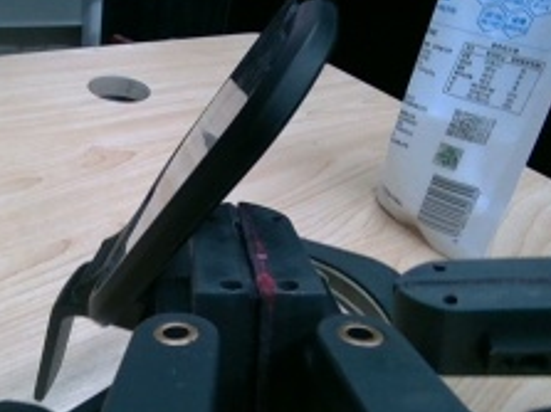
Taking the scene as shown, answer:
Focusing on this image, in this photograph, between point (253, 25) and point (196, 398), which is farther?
point (253, 25)

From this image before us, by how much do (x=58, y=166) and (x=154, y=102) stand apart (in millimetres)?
122

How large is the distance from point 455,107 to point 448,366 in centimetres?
20.6

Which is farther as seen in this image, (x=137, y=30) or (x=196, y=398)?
(x=137, y=30)

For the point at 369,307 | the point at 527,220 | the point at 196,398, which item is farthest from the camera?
the point at 527,220

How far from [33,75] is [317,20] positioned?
1.232ft

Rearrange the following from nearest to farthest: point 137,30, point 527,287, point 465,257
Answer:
point 527,287, point 465,257, point 137,30

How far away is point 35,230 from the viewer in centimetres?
25.4

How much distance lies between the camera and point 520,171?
0.302 m

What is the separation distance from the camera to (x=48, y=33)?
1575 mm

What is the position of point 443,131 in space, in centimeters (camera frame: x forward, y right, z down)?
(31.1, 8.9, -4.0)

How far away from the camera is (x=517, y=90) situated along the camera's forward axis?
0.952 ft

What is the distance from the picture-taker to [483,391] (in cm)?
25.5

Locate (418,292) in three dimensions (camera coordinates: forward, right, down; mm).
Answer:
(127, 31, 20)

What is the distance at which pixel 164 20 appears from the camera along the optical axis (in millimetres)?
2110

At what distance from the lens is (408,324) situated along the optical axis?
13.0cm

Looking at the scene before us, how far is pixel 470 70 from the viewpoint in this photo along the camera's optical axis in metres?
0.298

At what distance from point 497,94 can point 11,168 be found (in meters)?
0.265

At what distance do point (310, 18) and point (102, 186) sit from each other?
24.5 cm

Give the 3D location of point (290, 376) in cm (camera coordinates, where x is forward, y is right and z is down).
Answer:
(8.2, 0.2, 2.6)

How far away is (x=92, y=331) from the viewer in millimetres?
215

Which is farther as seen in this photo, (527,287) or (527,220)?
(527,220)

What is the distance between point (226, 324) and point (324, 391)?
1.8cm
